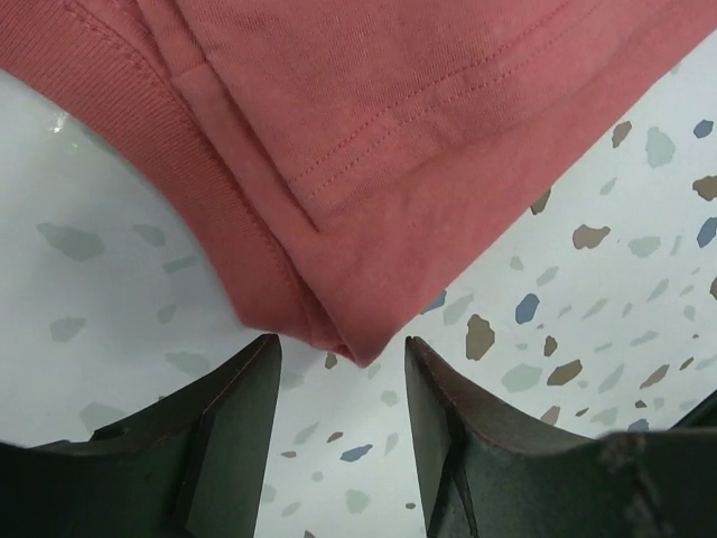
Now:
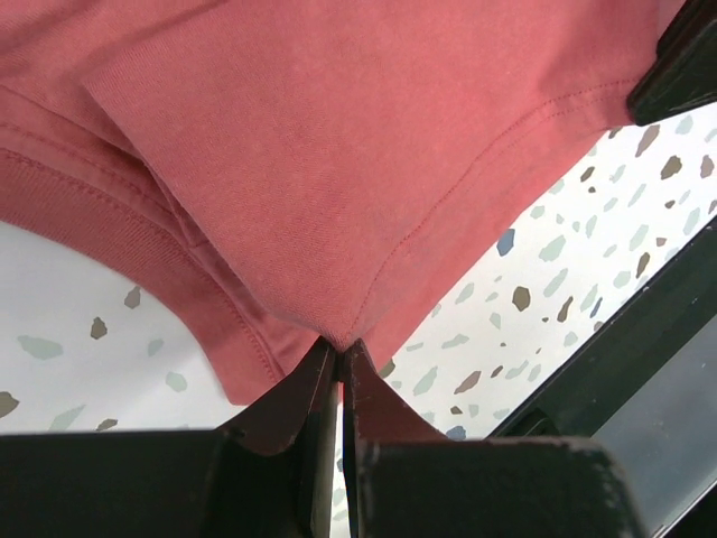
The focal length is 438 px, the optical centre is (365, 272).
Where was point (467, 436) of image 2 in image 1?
[650, 428]
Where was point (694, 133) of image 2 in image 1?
out of view
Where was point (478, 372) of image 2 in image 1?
[667, 366]
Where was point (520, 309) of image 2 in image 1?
out of view
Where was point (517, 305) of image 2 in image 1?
[714, 295]
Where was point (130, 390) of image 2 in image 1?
[353, 408]
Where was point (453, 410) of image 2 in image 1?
[637, 404]
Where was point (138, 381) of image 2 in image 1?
[360, 400]
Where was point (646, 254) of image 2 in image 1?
out of view
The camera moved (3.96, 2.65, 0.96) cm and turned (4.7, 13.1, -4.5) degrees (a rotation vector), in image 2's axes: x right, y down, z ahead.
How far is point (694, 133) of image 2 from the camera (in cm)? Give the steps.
Same point in image 1: out of view, so can't triangulate
Depth by eye: about 26.5 cm
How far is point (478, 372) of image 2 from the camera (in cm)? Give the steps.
Same point in image 1: (667, 366)
Lens distortion: small
With the camera's turn undone = (667, 366) rotated by (-4.7, -13.1, 4.5) degrees = (534, 409)
Shift in x = 534 - 478 = 56 px
Pixels from centre = 534 - 365 = 169 px
Depth = (focal length * move right - pixels from centre * move ahead) / shift = (438 * 3.96 - 169 * 0.96) / 56 = (1734.48 - 162.24) / 56 = 1572.24 / 56 = 28.1 cm
